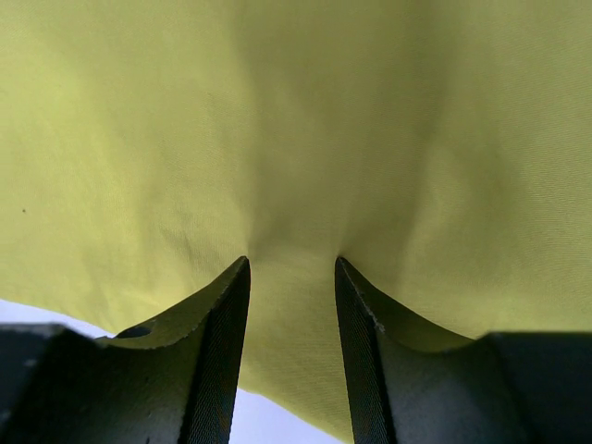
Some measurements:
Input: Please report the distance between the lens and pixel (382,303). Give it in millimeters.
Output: approximately 95 millimeters
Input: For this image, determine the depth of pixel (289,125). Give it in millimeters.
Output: approximately 116 millimeters
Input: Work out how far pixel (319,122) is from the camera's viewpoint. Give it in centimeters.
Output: approximately 11.2 centimeters
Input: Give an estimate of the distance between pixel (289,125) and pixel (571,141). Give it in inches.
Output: approximately 3.1 inches
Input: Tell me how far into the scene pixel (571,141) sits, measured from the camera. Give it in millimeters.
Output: approximately 93 millimeters
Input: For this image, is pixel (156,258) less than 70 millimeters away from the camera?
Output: no
